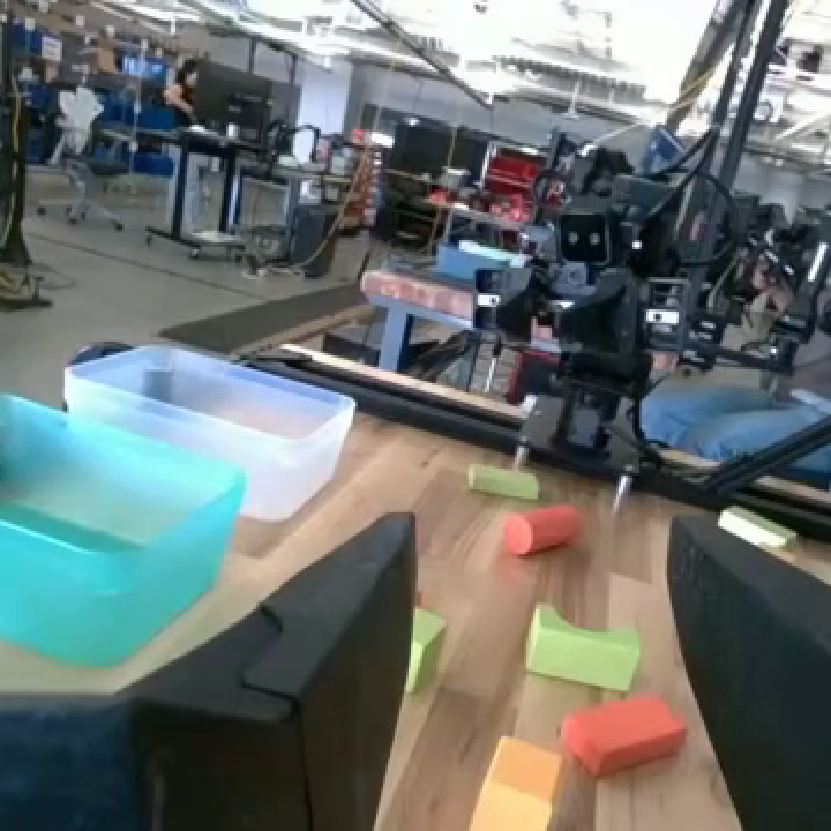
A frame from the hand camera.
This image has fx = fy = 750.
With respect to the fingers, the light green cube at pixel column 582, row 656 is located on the right.
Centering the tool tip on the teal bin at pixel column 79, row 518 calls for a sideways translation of 10.4 inches to the left.
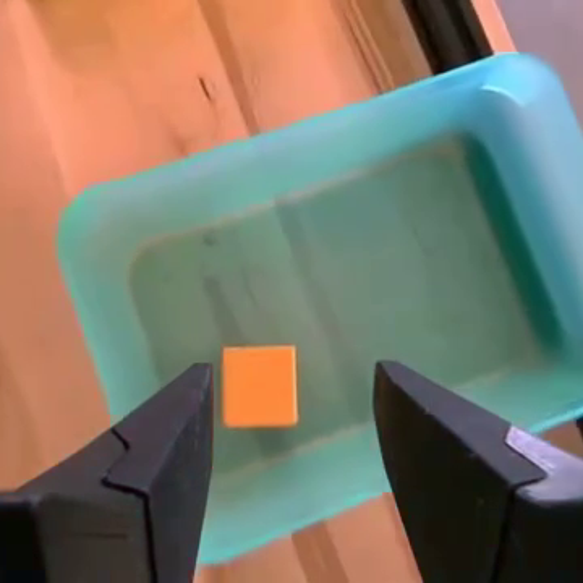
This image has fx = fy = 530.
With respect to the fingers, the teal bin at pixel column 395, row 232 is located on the right.
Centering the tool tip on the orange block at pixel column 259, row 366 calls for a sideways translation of 0.3 inches to the left.
